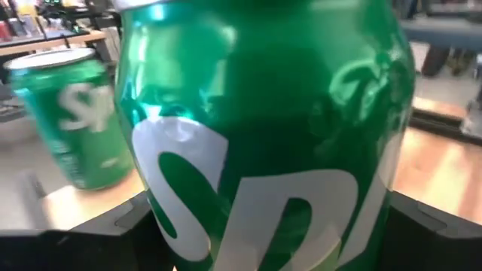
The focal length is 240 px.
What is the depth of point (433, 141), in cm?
52.4
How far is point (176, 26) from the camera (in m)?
0.05
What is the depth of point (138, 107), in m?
0.05
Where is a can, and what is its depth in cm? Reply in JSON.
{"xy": [272, 135], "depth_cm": 4.8}
